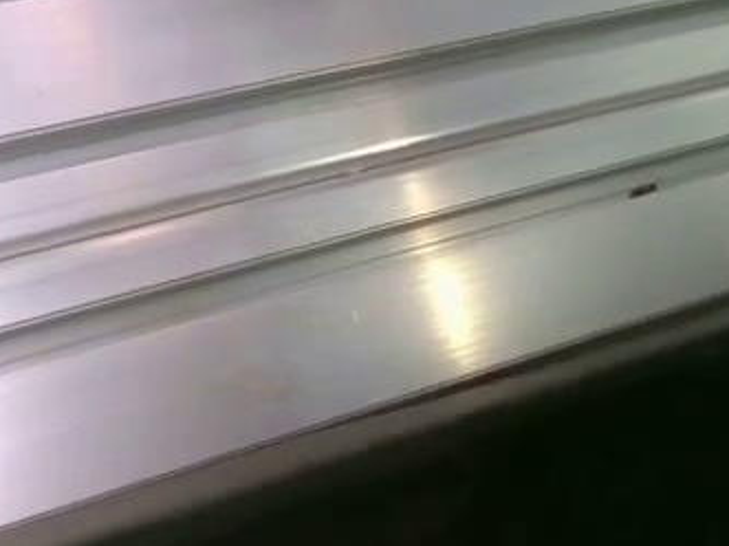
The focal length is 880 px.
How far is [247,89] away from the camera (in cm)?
21.2

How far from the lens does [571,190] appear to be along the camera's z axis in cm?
23.2

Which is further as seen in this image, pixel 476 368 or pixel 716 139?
pixel 716 139

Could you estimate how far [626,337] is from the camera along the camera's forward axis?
0.22 m

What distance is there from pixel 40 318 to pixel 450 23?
122 mm

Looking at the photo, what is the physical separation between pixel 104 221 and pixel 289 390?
5.7 cm

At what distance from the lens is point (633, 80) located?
0.24m

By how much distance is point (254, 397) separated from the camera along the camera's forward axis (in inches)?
8.00

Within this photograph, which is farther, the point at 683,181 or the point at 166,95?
the point at 683,181

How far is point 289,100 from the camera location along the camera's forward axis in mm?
215

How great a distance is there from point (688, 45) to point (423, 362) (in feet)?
0.39

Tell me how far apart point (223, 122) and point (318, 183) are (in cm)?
2.6

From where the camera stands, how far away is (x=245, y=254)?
0.21 m

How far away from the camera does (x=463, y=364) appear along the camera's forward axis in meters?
0.21

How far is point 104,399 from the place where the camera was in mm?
197

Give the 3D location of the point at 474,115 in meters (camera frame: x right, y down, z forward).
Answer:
(0.028, -0.040, 0.227)

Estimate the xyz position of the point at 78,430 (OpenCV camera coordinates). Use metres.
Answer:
(-0.063, 0.035, 0.194)

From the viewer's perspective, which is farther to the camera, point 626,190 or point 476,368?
point 626,190

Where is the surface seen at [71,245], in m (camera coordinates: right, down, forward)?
(-0.065, -0.006, 0.199)

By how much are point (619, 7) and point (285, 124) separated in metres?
0.10

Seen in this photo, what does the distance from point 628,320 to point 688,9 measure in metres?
0.09
